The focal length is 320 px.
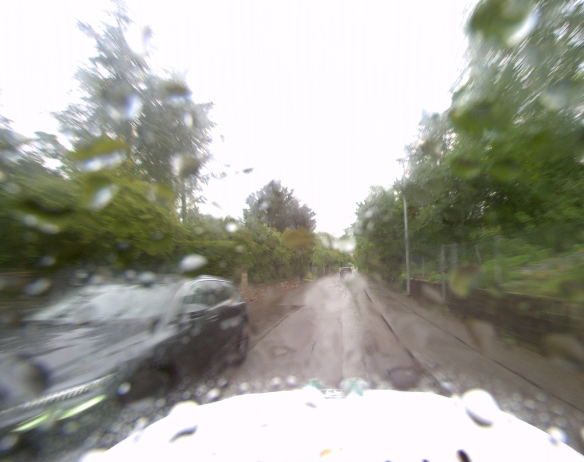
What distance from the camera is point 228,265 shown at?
12.5 metres

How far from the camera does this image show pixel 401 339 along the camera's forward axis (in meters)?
6.03

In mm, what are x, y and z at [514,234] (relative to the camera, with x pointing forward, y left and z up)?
(14879, -10986, -150)

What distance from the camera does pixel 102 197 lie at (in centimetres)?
974

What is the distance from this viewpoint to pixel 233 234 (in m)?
14.1

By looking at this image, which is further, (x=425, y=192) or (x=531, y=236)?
(x=425, y=192)

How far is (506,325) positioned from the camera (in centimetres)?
513

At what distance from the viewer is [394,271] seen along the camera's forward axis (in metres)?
19.1

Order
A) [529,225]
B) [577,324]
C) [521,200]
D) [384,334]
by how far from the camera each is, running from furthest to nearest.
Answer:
[521,200] > [529,225] > [384,334] > [577,324]

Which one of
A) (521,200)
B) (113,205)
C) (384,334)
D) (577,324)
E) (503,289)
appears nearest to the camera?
(577,324)

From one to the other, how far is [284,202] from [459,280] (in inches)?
636

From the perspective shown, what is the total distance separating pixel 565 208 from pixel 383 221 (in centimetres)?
827

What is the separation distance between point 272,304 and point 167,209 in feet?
19.7

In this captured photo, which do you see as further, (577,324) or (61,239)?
(61,239)

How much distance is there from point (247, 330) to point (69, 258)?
25.2ft

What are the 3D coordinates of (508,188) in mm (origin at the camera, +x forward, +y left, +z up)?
(14532, -10274, 2007)

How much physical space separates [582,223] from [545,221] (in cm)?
198

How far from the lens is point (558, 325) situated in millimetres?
3902

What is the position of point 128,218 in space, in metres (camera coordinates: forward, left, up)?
(10.03, 4.60, 0.31)

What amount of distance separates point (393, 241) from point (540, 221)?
22.5ft

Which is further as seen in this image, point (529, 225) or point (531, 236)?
point (529, 225)

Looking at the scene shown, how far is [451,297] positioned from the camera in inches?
318

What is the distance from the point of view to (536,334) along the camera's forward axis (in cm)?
431
